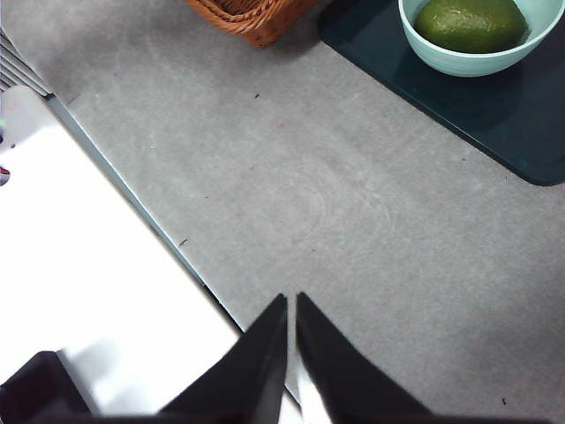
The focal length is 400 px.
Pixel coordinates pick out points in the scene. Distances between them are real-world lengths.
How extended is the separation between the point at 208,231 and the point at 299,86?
0.539ft

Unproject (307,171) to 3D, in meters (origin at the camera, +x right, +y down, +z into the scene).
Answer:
(0.016, -0.035, 0.353)

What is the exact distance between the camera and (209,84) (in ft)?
1.336

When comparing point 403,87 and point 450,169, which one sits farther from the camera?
point 403,87

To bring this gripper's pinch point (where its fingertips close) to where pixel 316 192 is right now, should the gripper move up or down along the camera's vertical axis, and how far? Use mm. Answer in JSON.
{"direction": "up", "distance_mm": 46}

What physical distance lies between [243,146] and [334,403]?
325 millimetres

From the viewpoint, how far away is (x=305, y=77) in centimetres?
38.6

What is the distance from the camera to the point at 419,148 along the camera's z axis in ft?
1.111

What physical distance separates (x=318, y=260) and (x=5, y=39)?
1.619 ft

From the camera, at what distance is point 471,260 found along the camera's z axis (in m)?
0.302

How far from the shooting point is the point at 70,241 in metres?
0.379

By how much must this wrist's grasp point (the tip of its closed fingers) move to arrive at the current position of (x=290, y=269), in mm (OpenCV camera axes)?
(0, 19, 205)

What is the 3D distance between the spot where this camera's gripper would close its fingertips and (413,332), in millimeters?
202

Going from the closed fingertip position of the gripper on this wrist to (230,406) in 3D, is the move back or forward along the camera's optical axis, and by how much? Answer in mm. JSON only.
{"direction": "back", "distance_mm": 55}

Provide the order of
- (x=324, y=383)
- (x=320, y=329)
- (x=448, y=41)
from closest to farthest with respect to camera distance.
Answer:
(x=324, y=383) < (x=320, y=329) < (x=448, y=41)

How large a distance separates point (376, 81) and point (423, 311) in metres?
0.208

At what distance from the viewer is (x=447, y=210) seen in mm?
317

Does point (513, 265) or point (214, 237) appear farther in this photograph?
point (214, 237)

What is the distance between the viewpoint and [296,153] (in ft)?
1.186

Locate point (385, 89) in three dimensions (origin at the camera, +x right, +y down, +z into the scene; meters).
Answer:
(0.087, -0.111, 0.364)

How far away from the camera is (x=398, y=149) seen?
1.123ft

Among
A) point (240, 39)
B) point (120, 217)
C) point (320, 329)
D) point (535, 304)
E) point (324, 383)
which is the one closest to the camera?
point (324, 383)

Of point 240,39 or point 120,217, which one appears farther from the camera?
point 240,39

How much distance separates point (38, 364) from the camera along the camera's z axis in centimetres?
33.4

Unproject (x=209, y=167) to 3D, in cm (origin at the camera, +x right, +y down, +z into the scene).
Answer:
(-7.5, -4.1, 37.6)

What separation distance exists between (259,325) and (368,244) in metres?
0.234

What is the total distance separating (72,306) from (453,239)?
0.329 m
